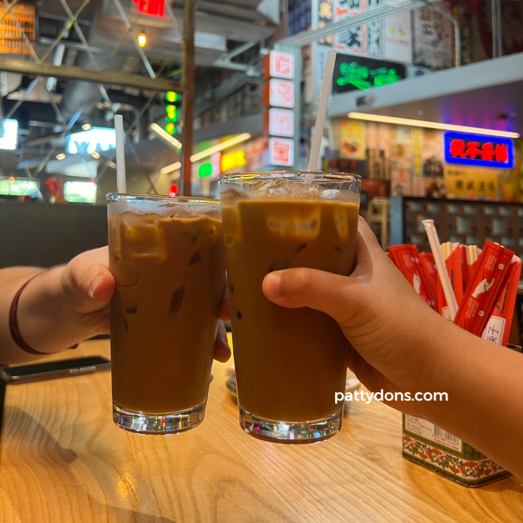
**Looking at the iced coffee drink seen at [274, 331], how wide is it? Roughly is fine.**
About 0.08 metres across.

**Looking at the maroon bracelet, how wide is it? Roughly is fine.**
About 0.06 metres across.

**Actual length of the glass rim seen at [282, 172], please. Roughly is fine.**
I'd put the glass rim seen at [282, 172] at 0.08 metres.

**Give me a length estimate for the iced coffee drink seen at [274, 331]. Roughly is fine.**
Approximately 0.16 metres.

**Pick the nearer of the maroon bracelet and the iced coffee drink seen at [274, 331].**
The iced coffee drink is the nearer one.

